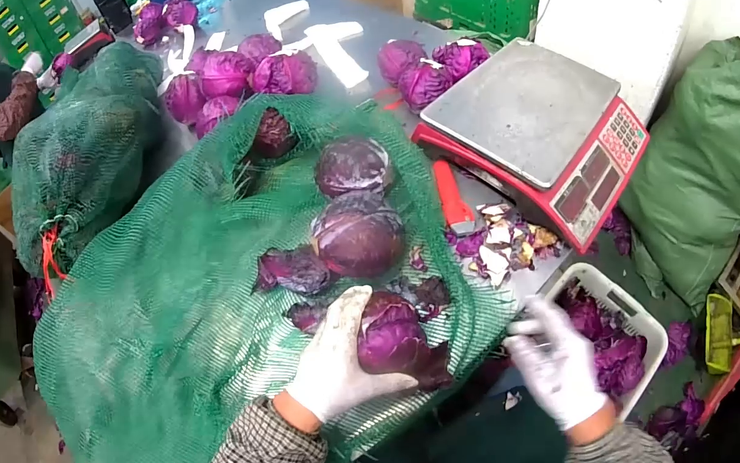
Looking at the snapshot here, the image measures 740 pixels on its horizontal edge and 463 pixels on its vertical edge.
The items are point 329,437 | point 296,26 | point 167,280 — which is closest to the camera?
point 329,437

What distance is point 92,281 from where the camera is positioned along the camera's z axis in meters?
0.43

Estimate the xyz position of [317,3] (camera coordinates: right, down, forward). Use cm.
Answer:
(-18.0, -75.2, 107.2)

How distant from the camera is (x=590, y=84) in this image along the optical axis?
0.51m

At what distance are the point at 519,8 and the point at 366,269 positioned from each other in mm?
1140

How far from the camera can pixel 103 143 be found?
1.688ft

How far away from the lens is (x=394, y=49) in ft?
2.18

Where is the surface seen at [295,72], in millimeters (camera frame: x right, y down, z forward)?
(-145, -300, 658)

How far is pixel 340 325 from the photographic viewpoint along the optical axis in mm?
368

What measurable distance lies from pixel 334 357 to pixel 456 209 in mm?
292

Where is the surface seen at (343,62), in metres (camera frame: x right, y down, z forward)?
(-0.064, -0.384, 0.796)

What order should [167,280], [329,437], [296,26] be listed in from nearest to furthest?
1. [329,437]
2. [167,280]
3. [296,26]

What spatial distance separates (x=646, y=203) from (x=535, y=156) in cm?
99.9

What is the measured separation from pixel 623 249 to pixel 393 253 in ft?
4.22

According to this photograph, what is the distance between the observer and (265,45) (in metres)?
0.72

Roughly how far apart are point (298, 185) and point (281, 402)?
376mm

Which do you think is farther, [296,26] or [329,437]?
[296,26]

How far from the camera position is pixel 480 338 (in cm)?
44.8

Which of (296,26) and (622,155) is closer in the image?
(622,155)

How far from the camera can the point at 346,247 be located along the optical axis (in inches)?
17.91

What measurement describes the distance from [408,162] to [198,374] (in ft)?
1.40

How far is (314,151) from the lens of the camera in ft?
2.12
